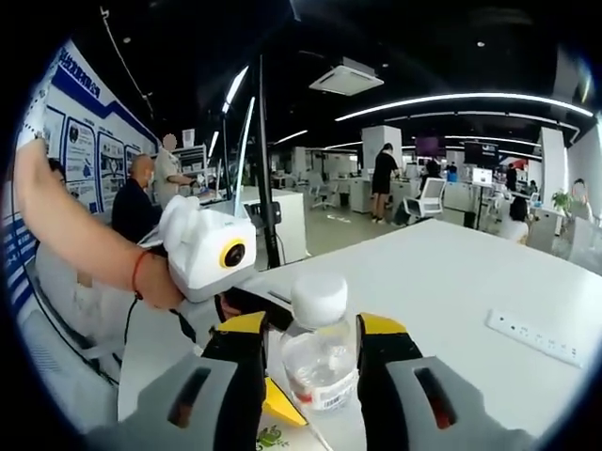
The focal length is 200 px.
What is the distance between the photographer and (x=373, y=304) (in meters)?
0.332

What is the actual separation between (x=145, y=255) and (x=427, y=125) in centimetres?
620.2

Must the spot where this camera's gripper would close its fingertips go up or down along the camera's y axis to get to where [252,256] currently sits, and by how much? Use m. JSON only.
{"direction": "up", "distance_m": 0.030}

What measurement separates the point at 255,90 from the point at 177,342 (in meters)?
0.606

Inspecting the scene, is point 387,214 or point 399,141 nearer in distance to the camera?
point 387,214

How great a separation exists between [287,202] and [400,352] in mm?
1857

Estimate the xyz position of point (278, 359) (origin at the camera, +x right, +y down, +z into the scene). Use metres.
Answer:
(-0.043, 0.179, 0.226)

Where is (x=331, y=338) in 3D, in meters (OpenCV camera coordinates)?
(0.013, 0.067, 0.106)

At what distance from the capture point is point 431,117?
4172 mm

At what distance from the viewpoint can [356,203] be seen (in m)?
4.238

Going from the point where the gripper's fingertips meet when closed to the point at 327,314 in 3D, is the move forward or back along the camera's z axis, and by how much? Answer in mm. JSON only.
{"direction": "back", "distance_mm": 29}

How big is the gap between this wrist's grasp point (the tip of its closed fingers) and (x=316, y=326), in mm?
27

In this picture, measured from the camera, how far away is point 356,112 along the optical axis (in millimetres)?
4212

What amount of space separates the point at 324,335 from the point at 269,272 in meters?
0.386

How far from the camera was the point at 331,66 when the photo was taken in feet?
7.141

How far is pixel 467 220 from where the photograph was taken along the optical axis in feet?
9.729

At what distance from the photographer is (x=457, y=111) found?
337.4 cm

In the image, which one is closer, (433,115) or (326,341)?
(326,341)

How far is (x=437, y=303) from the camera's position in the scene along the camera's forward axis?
30.3 cm

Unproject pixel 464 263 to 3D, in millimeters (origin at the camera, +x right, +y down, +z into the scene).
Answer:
(422, 97, 421)

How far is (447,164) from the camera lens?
3.980 metres

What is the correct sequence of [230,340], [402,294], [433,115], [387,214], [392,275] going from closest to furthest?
[230,340]
[402,294]
[392,275]
[387,214]
[433,115]

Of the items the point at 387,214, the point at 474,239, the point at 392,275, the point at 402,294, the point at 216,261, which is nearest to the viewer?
the point at 216,261

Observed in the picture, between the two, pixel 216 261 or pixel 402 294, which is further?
pixel 402 294

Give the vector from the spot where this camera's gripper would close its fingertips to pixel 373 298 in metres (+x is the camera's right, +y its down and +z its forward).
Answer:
(0.110, 0.079, 0.225)

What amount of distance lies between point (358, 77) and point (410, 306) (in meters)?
3.252

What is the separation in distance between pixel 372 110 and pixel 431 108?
1.692 m
